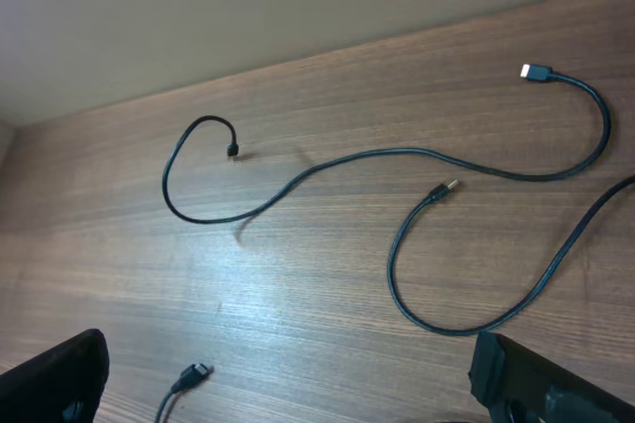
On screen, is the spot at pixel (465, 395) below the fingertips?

yes

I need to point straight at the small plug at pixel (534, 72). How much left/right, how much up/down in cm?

right 25.0 centimetres, then up 3.9 centimetres

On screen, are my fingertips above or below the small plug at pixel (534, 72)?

below

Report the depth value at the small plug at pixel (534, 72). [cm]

40.1 centimetres

